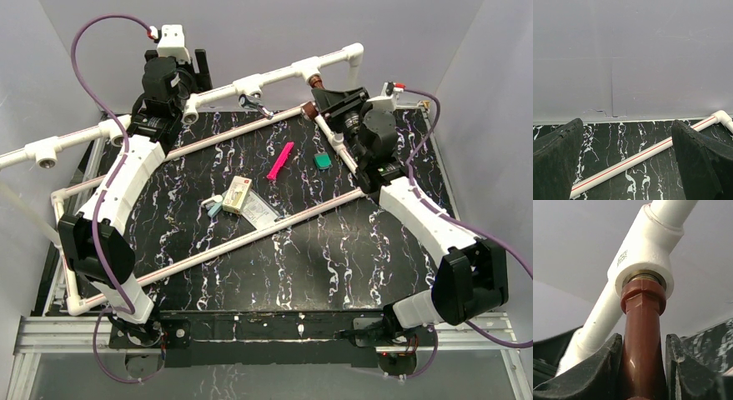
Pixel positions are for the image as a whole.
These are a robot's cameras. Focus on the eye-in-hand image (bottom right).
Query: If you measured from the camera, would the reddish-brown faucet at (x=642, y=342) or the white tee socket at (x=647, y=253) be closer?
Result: the reddish-brown faucet
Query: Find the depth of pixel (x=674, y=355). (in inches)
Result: about 4.1 inches
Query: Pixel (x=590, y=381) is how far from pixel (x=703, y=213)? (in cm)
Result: about 46.0 centimeters
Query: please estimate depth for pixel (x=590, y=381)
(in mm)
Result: about 78 millimeters
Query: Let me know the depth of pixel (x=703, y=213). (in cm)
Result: about 47.4 centimeters
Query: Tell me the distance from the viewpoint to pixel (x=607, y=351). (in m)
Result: about 0.113 meters
